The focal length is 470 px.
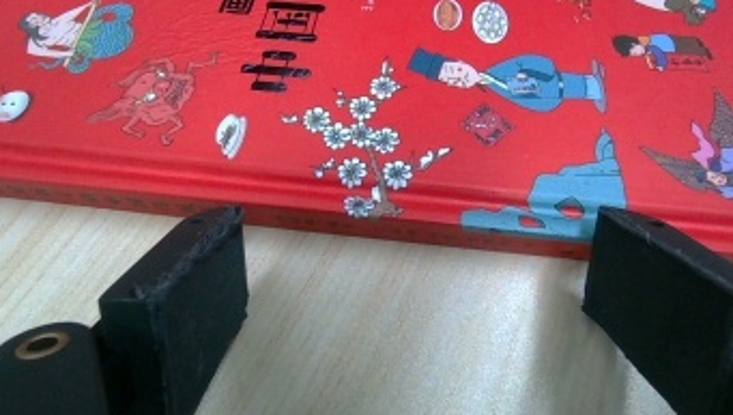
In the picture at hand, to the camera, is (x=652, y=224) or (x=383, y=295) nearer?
(x=652, y=224)

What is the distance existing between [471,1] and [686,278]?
9.1 centimetres

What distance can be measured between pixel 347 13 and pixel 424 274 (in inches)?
2.82

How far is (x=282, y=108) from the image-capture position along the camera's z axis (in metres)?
0.11

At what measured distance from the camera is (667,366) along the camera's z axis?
0.229ft

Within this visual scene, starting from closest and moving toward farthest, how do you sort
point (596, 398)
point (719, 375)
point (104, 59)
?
point (719, 375) < point (596, 398) < point (104, 59)

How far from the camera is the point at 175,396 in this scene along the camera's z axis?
64mm

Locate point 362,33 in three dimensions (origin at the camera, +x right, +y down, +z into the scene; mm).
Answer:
(-1, -45, 119)

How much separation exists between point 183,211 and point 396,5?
0.08 meters

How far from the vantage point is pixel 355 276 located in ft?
0.34

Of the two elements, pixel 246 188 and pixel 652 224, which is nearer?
pixel 652 224

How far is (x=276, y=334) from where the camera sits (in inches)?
3.92

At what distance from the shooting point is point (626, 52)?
0.11 m

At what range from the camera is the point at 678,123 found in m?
0.10

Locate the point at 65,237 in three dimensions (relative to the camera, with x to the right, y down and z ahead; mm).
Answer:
(-71, 7, 112)

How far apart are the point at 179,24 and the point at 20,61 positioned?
40 millimetres

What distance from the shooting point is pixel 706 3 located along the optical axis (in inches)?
4.84

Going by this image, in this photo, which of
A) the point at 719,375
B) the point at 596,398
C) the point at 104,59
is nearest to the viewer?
the point at 719,375

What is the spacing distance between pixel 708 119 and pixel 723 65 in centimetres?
1.9

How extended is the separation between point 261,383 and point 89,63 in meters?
0.09

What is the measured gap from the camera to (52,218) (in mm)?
114

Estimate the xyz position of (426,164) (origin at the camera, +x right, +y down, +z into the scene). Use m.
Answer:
(0.013, -0.009, 0.098)

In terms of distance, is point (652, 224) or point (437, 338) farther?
point (437, 338)
